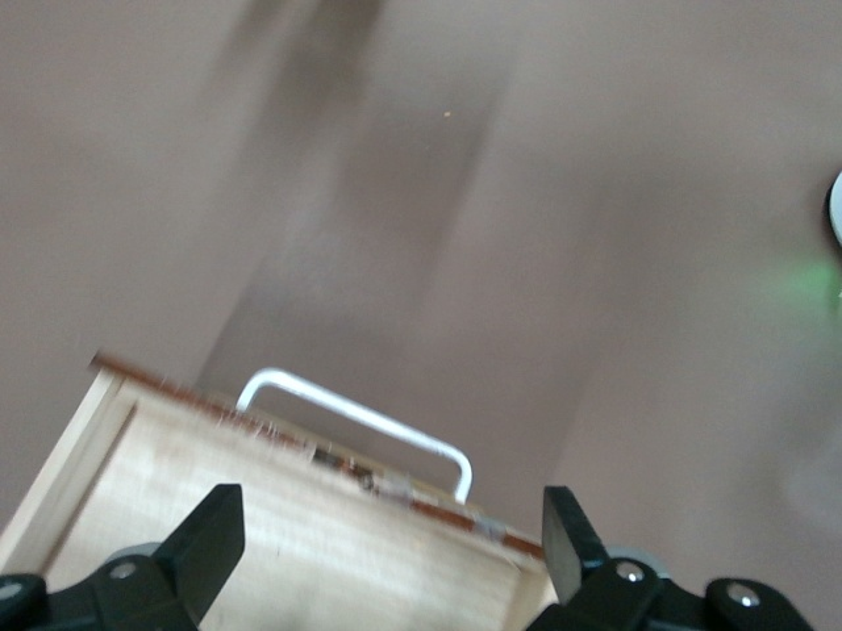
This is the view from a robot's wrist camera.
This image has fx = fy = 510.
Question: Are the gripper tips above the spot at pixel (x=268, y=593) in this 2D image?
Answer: yes

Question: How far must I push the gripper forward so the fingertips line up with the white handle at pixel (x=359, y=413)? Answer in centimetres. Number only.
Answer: 32.1

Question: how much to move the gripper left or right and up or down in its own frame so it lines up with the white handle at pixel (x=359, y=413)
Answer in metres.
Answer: 0.053 to the left / 0.055 down

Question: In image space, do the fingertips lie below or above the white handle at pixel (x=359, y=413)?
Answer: below

